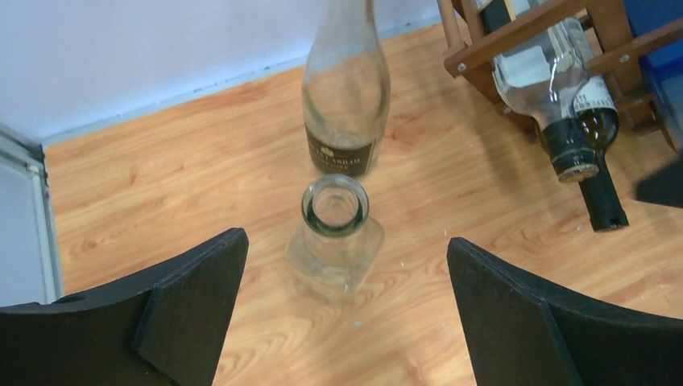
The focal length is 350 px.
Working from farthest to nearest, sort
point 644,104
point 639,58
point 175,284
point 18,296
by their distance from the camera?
point 644,104 > point 18,296 > point 639,58 > point 175,284

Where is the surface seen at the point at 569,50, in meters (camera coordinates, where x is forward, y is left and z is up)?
(0.285, -0.184, 0.122)

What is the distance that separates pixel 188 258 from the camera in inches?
4.22

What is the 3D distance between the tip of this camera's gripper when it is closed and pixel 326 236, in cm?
1.0

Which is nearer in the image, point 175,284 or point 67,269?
point 175,284

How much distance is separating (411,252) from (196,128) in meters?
0.32

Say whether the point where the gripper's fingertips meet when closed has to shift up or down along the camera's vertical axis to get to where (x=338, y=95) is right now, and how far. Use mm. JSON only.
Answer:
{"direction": "up", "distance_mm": 99}

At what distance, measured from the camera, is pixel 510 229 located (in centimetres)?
41.5

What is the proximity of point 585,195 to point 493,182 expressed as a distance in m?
0.10

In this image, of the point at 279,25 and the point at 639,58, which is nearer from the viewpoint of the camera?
the point at 639,58

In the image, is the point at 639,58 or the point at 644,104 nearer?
the point at 639,58

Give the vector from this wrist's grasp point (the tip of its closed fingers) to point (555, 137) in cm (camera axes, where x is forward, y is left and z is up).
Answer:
(13.3, -17.1, 6.7)

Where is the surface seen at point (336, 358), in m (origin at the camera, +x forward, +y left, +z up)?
(0.363, 0.012, -0.170)

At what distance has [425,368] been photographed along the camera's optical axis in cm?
36.1

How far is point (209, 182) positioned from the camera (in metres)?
0.43

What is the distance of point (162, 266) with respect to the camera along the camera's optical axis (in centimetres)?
10.0

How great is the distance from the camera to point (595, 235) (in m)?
0.41

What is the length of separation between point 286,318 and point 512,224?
286mm

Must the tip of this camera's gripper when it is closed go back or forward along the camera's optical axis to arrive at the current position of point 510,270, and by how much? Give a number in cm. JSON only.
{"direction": "back", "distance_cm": 4.8}

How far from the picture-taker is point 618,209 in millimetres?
330

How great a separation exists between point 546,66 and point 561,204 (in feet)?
0.68

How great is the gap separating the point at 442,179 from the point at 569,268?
0.585ft

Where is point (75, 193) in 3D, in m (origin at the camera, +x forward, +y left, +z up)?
(0.420, 0.333, 0.004)

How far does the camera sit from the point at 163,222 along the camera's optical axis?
1.346 ft

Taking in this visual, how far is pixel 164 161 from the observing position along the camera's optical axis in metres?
0.44

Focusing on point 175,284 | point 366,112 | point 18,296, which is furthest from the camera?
point 18,296

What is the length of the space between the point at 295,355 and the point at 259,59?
38.7 cm
